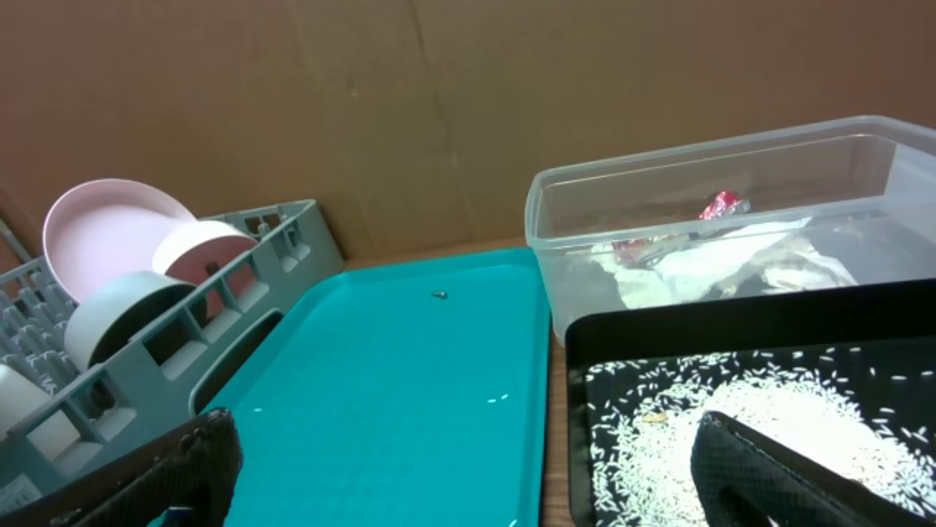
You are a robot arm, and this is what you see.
Input: With respect to the gripper, is the black tray located at <872, 316> located on the left or on the right? Reply in plain English.
Output: Right, I think.
Input: Is the black tray located at <872, 316> still farther away than 28 centimeters along the line the tool tip is pointing? Answer yes or no.
Output: No
